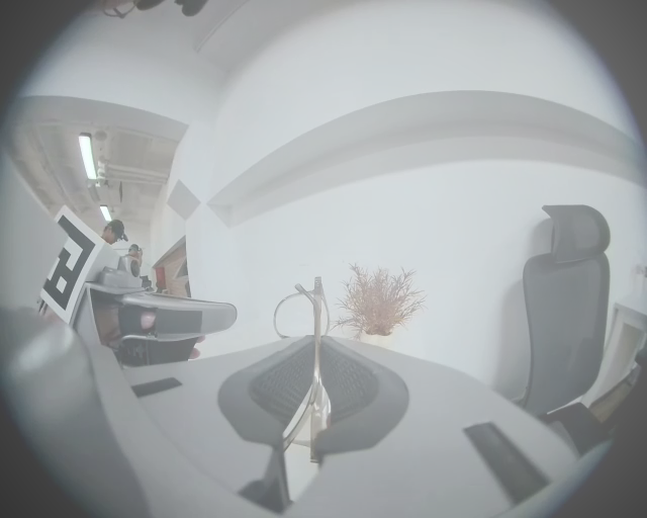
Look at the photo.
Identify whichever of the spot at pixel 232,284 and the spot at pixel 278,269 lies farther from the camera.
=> the spot at pixel 232,284
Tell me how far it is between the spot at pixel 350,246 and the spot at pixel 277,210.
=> I'd say 39.0cm.
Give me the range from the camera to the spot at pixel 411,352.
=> The camera is 43.1cm from the spot at pixel 411,352.
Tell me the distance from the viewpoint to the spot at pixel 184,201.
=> The depth is 76.0cm.
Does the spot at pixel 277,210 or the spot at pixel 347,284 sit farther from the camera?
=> the spot at pixel 277,210
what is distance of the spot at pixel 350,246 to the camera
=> It's roughly 53.1cm from the lens.
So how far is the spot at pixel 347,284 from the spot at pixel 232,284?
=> They're about 72.7cm apart.
